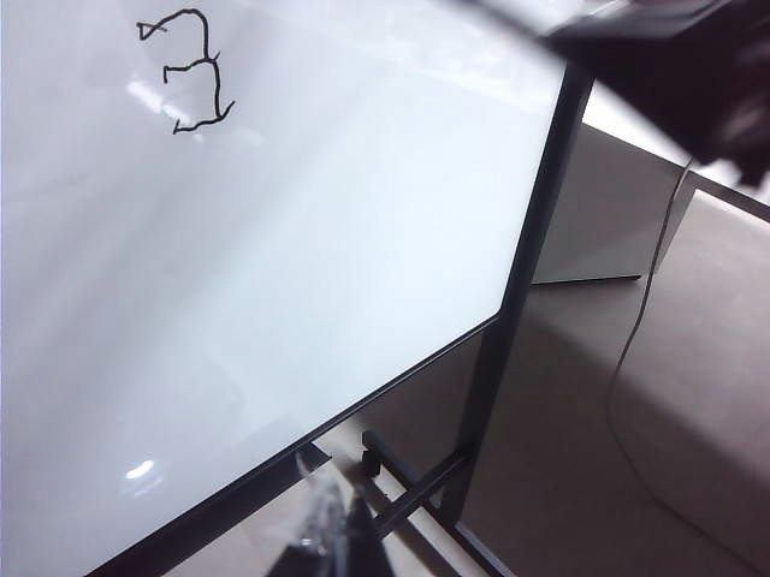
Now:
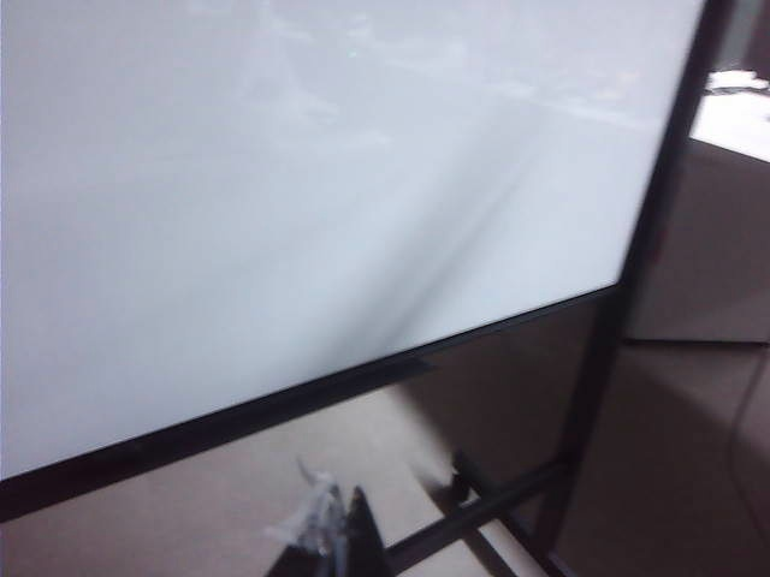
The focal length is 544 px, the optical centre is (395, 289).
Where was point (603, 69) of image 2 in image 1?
[478, 147]
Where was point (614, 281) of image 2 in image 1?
[500, 307]
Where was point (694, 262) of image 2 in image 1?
[580, 211]
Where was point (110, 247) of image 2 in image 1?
out of view
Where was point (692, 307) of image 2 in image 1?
[579, 250]
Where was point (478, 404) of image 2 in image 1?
hidden
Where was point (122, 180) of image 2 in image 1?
out of view
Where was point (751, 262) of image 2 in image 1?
[630, 207]
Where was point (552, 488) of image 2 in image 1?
[457, 473]
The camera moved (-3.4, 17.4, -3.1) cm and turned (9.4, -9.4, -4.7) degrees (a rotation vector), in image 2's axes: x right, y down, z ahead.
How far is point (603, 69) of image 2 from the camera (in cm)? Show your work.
In image 1: (478, 147)
Lens distortion: small
Without the rotation = (478, 147) rotated by (-9.4, 9.4, 4.7) degrees = (577, 246)
Disparity in y = 246 - 69 = 177 px
Pixels from centre = 246 - 289 = -43 px
Depth = (focal length * move down - pixels from centre * move ahead) / disparity = (544 * 17.4 - (-43) * (-3.1)) / 177 = (9465.6 - 133.3) / 177 = 9332.3 / 177 = 52.7 cm
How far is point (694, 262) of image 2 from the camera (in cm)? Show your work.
In image 1: (580, 211)
Lens distortion: small
Without the rotation = (580, 211) rotated by (-9.4, 9.4, 4.7) degrees = (687, 319)
Disparity in y = 319 - 262 = 57 px
Pixels from centre = 319 - 289 = 30 px
Depth = (focal length * move down - pixels from centre * move ahead) / disparity = (544 * 17.4 - 30 * (-3.1)) / 57 = (9465.6 - (-93)) / 57 = 9558.6 / 57 = 167.7 cm
